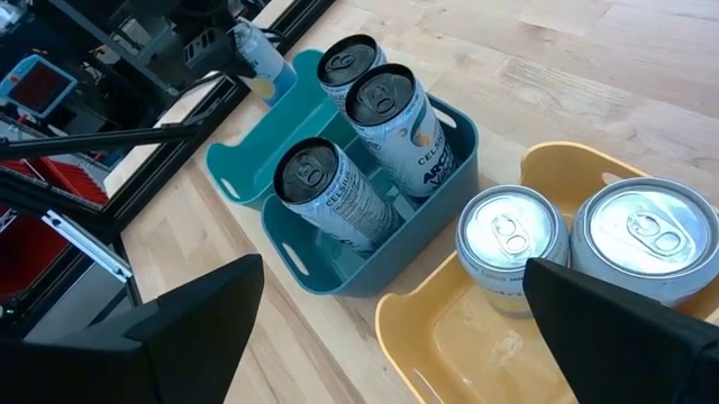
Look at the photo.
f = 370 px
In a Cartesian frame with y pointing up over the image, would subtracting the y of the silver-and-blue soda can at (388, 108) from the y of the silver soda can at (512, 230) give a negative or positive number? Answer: Negative.
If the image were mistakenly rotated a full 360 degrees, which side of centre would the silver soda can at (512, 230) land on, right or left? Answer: Right.
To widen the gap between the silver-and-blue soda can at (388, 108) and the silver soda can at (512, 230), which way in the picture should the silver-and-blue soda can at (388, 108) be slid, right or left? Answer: Left.
